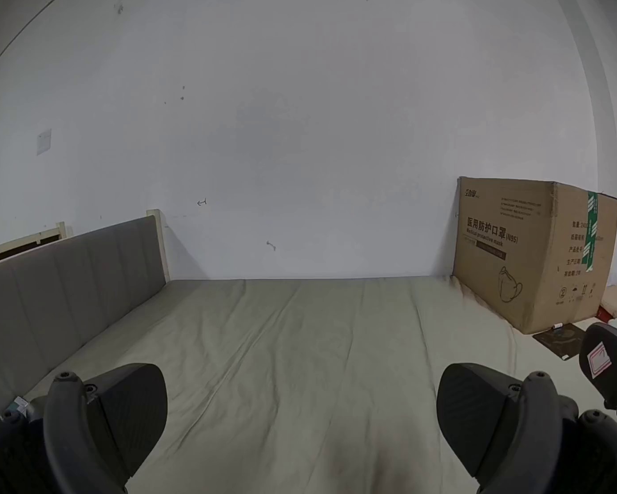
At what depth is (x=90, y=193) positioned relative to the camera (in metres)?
1.143

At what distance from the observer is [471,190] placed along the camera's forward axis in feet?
3.230

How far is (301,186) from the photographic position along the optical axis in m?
1.127

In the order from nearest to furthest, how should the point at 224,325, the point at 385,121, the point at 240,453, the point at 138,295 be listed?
the point at 240,453, the point at 224,325, the point at 138,295, the point at 385,121

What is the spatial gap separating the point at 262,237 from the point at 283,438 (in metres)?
0.915

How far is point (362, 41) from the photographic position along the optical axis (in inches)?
37.07

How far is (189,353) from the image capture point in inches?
24.64

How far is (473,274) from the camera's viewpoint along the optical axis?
0.990 metres

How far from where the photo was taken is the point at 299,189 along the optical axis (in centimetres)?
113.0

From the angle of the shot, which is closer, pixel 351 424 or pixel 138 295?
pixel 351 424

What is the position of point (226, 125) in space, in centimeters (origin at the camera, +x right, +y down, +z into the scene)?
(-38.3, -57.4, 106.2)

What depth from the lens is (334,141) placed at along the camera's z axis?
107.5 cm

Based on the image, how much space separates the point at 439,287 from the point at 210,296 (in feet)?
3.292

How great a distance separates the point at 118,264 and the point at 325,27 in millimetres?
1424

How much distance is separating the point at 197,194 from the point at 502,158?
1589 millimetres

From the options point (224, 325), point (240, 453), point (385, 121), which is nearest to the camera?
point (240, 453)

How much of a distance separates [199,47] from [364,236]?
1.300m

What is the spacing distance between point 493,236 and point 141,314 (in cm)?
143.5

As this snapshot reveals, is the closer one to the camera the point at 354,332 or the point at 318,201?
the point at 354,332

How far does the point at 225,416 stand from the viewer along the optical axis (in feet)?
1.394

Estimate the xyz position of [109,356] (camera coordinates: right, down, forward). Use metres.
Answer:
(-0.601, 0.333, 0.558)

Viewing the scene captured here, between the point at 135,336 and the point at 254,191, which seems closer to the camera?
the point at 135,336

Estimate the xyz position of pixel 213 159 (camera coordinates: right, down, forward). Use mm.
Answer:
(-450, -419, 1101)
